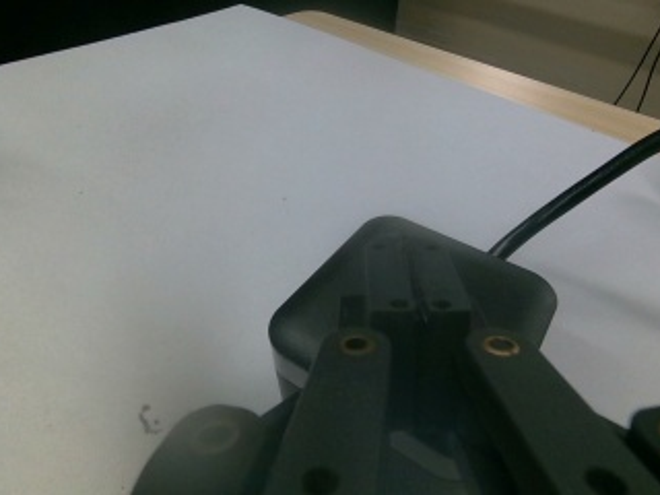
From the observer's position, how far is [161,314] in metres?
0.19

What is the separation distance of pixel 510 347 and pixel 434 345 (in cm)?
1.4

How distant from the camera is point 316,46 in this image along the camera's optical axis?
40.4cm

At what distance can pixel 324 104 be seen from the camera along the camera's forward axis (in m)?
0.32

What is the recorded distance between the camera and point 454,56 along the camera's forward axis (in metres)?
0.44

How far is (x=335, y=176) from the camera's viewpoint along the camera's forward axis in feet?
0.84

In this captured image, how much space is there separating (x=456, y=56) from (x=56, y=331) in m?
0.41

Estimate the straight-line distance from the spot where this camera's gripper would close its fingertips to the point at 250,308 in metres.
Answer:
0.09

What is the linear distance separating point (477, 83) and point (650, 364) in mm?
297

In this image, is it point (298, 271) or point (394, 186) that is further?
point (394, 186)

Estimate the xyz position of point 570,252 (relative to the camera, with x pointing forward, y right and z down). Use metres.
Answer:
(0.205, 0.114, 0.002)

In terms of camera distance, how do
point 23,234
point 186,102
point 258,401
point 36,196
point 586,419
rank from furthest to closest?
point 186,102
point 36,196
point 23,234
point 258,401
point 586,419

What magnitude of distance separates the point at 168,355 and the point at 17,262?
0.315 ft

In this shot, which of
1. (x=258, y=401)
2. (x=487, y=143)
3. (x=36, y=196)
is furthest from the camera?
(x=487, y=143)

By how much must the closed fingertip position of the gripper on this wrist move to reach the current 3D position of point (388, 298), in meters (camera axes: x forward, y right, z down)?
(-0.028, -0.005, 0.003)

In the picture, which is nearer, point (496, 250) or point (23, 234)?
point (496, 250)

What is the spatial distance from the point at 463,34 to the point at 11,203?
1417mm

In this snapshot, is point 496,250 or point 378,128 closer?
point 496,250

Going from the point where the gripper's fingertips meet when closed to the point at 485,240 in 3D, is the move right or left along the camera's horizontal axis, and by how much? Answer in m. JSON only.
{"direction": "right", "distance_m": 0.059}

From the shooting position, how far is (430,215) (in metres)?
0.23

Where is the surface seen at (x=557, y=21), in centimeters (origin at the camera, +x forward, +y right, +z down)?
(118.0, 62.5, -62.0)

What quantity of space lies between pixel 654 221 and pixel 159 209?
0.26 meters

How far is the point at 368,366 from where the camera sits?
0.215 ft

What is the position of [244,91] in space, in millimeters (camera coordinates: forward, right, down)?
(339, -63, -117)

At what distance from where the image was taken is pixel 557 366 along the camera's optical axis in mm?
162

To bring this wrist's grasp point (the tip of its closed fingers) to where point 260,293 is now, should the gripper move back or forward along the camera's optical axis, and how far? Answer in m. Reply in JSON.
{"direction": "forward", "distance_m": 0.083}

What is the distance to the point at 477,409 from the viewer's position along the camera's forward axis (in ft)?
0.22
